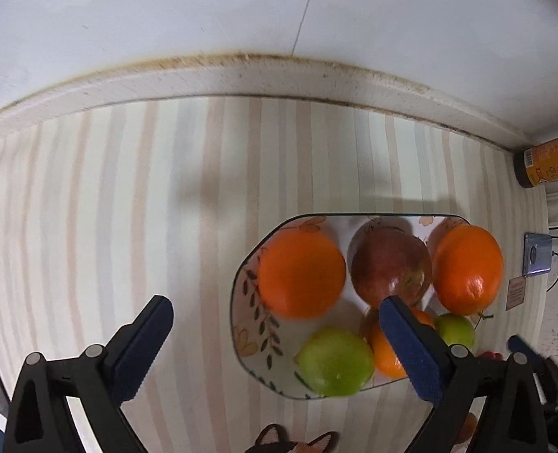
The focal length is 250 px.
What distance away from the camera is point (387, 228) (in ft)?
0.56

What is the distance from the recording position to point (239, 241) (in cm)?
20.6

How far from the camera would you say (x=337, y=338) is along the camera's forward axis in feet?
0.54

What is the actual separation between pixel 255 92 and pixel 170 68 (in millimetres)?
83

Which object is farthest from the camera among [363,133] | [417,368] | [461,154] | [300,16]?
[461,154]

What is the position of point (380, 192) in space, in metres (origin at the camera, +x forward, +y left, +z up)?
(0.227, -0.097, 0.032)

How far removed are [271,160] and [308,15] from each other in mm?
126

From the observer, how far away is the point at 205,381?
0.635 feet

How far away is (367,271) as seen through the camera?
0.16 m

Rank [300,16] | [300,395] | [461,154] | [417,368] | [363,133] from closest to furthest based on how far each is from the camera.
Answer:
[417,368], [300,16], [300,395], [363,133], [461,154]

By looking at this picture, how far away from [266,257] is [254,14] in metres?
0.17

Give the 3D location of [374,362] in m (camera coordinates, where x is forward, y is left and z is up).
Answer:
(0.168, -0.075, -0.107)

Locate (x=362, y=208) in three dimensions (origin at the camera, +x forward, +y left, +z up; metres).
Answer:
(0.223, -0.077, 0.016)

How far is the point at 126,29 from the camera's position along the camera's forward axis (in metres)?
0.12

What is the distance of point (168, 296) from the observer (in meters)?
0.20

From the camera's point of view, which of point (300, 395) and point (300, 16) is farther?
point (300, 395)

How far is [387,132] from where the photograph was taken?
0.763 feet

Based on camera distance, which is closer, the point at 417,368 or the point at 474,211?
the point at 417,368

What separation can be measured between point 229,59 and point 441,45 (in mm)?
175

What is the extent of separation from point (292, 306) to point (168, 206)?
131 mm

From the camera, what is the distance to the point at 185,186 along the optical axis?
202 millimetres

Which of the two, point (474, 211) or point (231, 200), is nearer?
point (231, 200)
